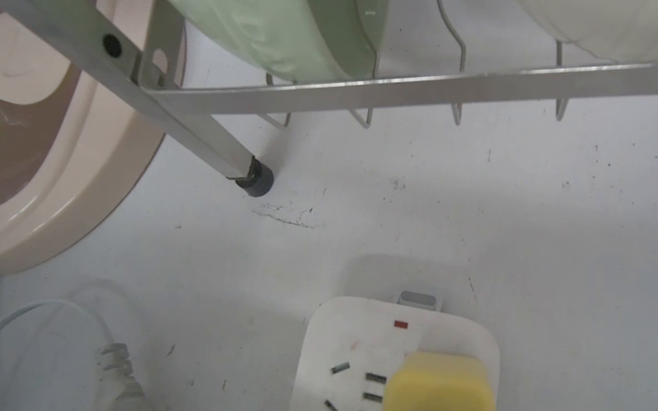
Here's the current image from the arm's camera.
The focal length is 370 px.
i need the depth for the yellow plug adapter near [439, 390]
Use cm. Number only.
7.7
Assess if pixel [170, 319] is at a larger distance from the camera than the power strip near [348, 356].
yes
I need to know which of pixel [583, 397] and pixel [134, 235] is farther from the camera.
pixel [134, 235]
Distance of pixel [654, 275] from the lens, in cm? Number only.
13.0
